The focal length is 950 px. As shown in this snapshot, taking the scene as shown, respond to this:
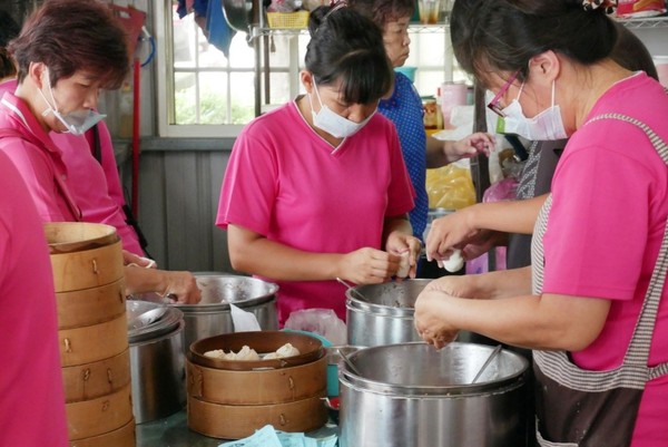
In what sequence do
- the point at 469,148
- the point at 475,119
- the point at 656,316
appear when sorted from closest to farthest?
1. the point at 656,316
2. the point at 469,148
3. the point at 475,119

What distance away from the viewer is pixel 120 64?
2.46m

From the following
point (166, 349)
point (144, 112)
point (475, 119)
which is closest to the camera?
point (166, 349)

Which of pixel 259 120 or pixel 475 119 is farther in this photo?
pixel 475 119

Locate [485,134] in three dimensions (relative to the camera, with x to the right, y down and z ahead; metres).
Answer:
(0.57, -0.34, 3.57)

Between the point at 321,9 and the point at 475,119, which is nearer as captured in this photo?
the point at 321,9

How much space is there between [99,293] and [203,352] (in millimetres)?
463

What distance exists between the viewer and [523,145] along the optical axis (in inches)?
160

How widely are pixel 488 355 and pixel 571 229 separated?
564 millimetres

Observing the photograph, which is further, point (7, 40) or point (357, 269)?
point (7, 40)

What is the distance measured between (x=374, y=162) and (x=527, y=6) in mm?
1240

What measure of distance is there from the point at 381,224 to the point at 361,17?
23.8 inches

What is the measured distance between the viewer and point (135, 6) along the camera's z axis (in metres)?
6.14

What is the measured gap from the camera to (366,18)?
260 cm

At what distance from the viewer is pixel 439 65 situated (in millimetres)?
6234

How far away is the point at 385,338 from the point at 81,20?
3.56ft

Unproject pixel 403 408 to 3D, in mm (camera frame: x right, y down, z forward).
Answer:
(122, 323, 1656)

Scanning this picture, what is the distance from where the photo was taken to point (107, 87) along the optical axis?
2486 mm

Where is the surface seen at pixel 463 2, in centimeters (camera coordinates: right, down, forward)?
(23, -39, 166)

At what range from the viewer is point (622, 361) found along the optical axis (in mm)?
1556

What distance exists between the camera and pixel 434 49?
6.23m

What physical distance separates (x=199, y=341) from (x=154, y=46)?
172 inches

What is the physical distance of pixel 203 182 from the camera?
630 cm
